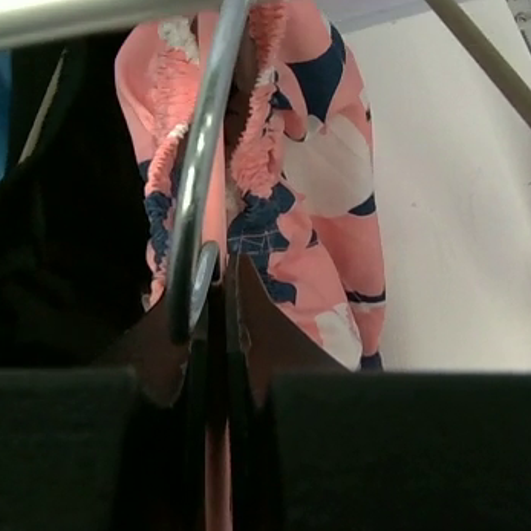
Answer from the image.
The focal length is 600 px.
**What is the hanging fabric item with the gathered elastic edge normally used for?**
Wearing as clothing

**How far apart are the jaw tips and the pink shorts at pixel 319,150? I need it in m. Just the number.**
0.080

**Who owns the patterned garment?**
The photo can't tell us that.

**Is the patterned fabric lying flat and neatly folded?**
No, it's hanging up.

